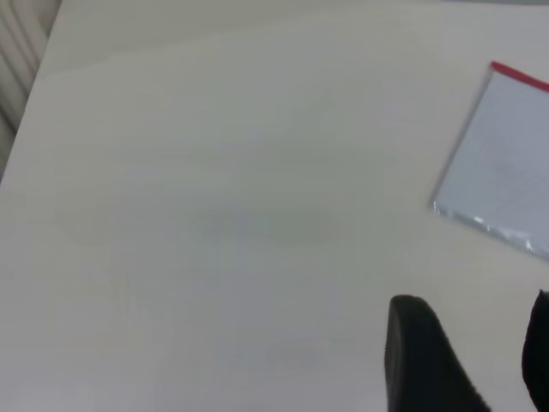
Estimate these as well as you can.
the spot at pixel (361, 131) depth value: 24.7 in
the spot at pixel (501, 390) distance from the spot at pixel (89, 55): 23.7 in
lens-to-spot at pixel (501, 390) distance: 19.5 in
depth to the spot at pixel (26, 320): 20.2 in
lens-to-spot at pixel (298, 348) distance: 20.0 in
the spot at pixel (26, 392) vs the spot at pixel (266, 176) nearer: the spot at pixel (26, 392)
